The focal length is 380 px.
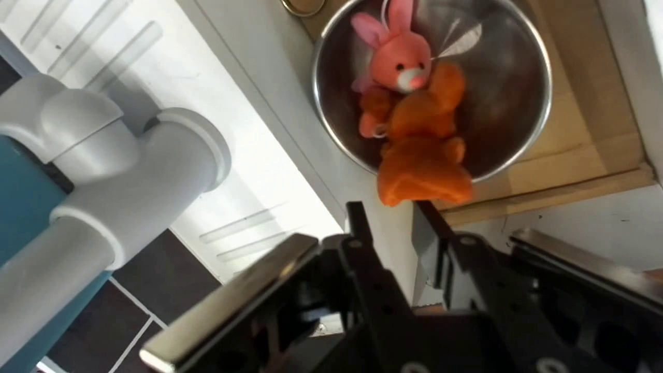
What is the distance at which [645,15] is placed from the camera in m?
0.139

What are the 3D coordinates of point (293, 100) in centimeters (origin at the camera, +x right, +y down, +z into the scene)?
(-2.1, -4.9, 21.4)

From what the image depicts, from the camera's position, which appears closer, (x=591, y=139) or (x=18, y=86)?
(x=18, y=86)

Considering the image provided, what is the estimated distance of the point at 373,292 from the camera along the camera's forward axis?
93 millimetres

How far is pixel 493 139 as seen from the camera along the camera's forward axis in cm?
20.5

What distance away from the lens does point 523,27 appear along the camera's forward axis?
0.552 ft

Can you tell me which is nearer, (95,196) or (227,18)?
(95,196)

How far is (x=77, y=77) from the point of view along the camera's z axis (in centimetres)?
21.1

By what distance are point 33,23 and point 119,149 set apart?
10.3 cm

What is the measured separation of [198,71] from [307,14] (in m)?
0.092

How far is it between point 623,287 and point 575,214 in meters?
0.159

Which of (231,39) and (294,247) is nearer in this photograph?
(294,247)

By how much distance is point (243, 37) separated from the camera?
0.198m

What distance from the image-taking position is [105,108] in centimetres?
16.0

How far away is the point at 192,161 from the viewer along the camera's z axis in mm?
187

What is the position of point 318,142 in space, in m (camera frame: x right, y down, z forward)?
(-0.007, -0.026, 0.222)

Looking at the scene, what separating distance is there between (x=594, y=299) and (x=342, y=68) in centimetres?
16.5

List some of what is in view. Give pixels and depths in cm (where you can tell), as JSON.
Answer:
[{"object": "orange doll", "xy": [424, 156]}, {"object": "pink rabbit doll", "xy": [398, 58], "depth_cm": 21.0}]
